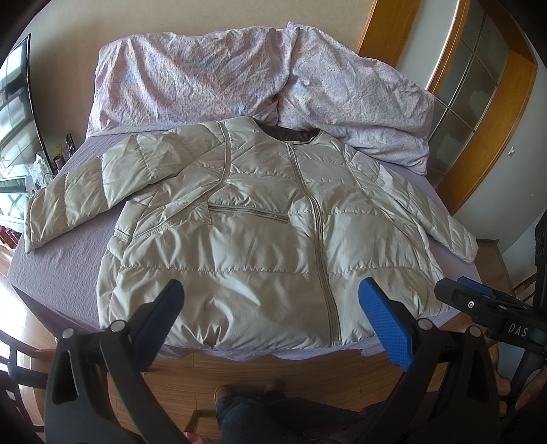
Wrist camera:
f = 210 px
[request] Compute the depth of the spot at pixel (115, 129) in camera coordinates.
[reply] 16.7 inches
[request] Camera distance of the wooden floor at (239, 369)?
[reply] 30.6 inches
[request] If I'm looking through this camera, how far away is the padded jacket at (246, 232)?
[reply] 10.3 inches
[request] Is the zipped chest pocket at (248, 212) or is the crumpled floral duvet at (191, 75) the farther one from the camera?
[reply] The crumpled floral duvet
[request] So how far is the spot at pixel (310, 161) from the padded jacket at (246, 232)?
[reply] 11.1 inches
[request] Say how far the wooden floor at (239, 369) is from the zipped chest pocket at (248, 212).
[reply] 33.2 inches
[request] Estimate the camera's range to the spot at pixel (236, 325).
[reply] 7.3 inches
